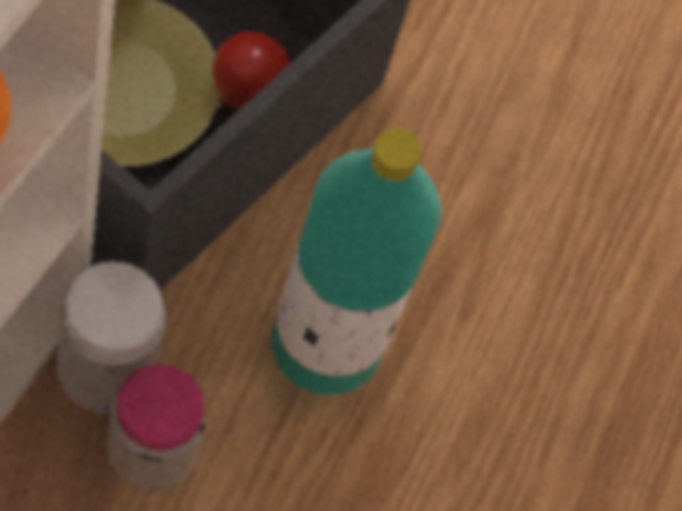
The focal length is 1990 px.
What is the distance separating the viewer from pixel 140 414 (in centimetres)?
141.7

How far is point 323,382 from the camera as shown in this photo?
1528 millimetres

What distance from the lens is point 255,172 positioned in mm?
1552

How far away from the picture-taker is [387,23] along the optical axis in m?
1.564

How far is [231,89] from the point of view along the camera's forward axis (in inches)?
62.67

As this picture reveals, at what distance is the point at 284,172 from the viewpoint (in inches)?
63.94

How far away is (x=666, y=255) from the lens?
5.417ft

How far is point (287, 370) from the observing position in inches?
60.68

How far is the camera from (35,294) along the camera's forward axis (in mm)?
1532
